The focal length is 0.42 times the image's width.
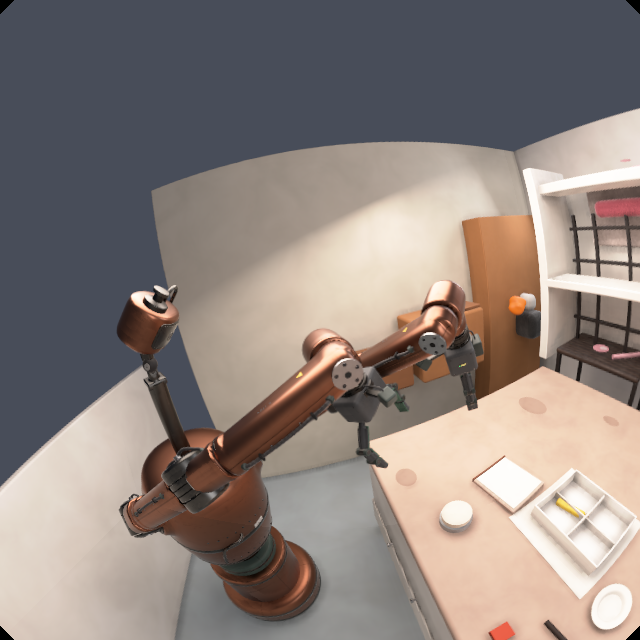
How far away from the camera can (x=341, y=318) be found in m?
1.748

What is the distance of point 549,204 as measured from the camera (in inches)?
43.19

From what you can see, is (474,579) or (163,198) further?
(163,198)

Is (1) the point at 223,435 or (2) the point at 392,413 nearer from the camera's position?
(1) the point at 223,435

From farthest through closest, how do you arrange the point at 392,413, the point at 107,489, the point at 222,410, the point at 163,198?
1. the point at 392,413
2. the point at 222,410
3. the point at 163,198
4. the point at 107,489

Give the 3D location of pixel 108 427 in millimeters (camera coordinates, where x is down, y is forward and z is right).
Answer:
(552, 986, -1085)

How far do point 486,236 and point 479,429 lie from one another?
130.6 cm

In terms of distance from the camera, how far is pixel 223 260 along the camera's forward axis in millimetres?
1577

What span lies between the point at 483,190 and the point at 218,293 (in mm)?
2169

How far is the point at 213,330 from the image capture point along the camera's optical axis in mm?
1650

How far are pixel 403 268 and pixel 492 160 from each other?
1372 millimetres

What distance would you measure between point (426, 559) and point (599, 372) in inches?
85.64

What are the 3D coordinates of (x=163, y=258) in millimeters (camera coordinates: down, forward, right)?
(-405, 1515, -1030)

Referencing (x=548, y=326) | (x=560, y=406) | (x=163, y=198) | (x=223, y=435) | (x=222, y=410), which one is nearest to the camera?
(x=223, y=435)

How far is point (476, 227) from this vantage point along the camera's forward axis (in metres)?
1.581

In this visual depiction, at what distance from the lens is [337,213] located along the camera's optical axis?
161.6cm

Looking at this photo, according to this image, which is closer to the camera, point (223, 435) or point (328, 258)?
point (223, 435)

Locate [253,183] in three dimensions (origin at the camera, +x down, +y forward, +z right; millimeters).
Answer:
(-868, 1508, -423)

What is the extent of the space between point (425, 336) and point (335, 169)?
5.070 ft

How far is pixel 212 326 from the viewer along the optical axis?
5.396 ft

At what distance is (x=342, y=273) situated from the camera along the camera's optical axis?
1.693 m

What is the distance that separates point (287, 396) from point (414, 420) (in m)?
1.968

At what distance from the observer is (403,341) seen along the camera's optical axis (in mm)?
439
